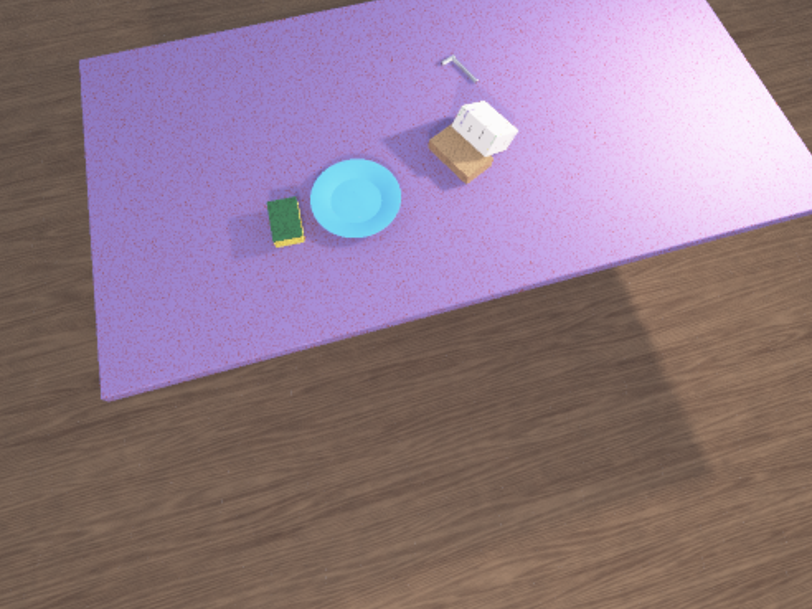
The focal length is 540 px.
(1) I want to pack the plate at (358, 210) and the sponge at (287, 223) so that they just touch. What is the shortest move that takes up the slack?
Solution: 2.4 cm
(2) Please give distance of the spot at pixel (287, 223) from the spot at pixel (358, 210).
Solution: 13.9 cm
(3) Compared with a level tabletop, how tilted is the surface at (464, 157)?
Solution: 1°
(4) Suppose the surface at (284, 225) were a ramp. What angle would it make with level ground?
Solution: 0°
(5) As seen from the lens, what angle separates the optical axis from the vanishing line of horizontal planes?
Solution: 70°
